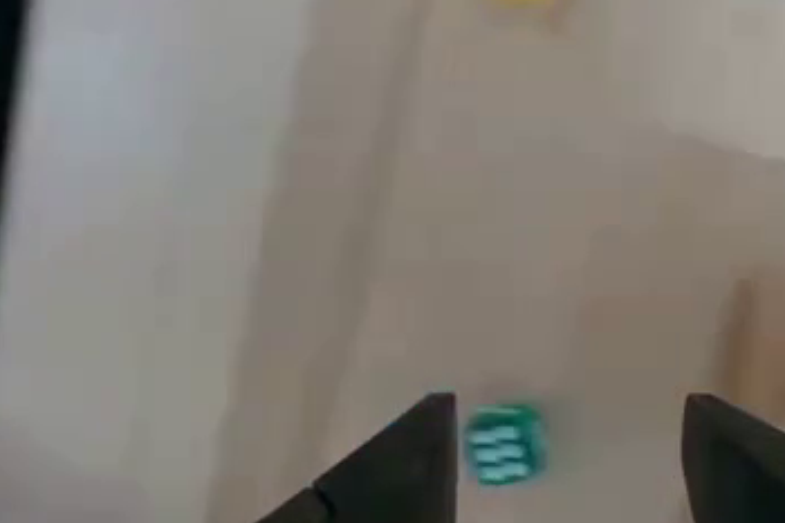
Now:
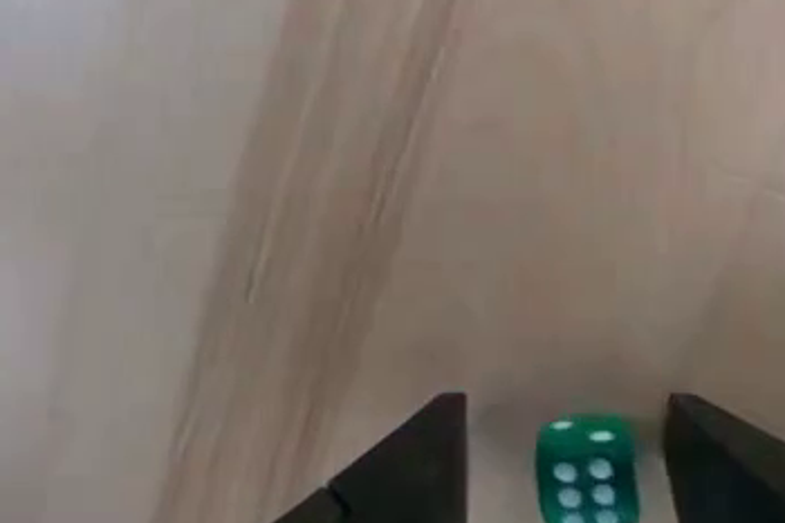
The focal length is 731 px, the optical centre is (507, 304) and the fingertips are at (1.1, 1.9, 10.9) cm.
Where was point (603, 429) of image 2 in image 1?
[509, 407]
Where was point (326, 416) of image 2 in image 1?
[325, 416]
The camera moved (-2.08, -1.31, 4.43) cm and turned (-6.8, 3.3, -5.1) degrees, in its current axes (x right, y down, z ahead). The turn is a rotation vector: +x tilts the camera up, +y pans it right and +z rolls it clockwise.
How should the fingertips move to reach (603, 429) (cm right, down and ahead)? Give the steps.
Match in image 1: (509, 407)
Lens distortion: small
Corrected for the turn = (509, 407) rotated by (6.8, -3.3, 5.1) degrees = (462, 318)
Shift in x = 462 - 603 = -141 px
Pixels from centre = 462 - 507 = -45 px
Depth = (focal length × move right - pixels from centre × move ahead) / shift = (731 × (-2.08) - (-45) × 4.43) / (-141) = (-1520.48 - (-199.35)) / (-141) = -1321.13 / (-141) = 9.4 cm
Right of the camera = (x - centre x) × depth / focal length = (603 - 507) × 9.4 / 731 = 1.2 cm
Down from the camera = (y - centre y) × depth / focal length = (429 - 304) × 9.4 / 731 = 1.6 cm
From the fingertips = (right, down, depth) - fingertips = (1.2, 1.6, 9.4) - (1.1, 1.9, 10.9) = (0.1, -0.3, -1.5) cm
Between the fingers? yes
